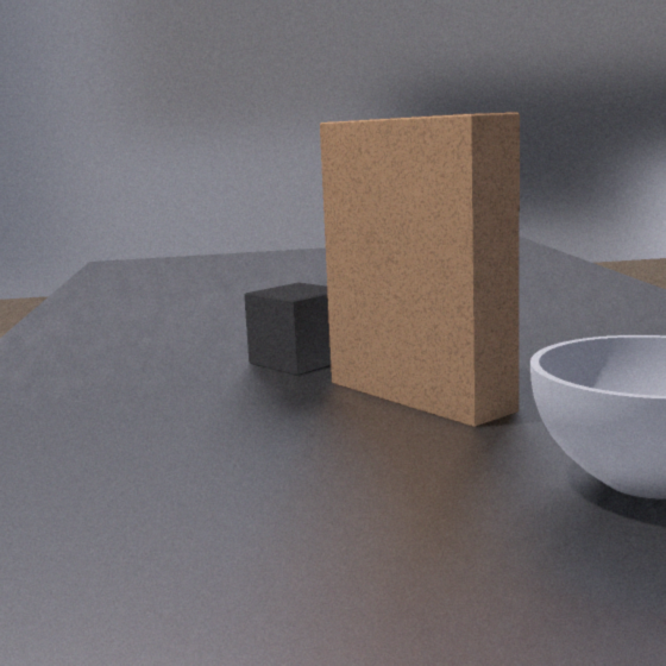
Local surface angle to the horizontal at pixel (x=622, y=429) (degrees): 79 deg
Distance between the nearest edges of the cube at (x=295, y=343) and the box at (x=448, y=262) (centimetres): 2.9 cm
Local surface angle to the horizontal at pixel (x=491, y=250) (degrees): 90 deg
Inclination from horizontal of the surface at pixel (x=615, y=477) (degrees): 45 deg
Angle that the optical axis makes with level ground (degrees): 13 deg
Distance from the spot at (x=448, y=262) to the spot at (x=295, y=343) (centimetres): 14.1 cm
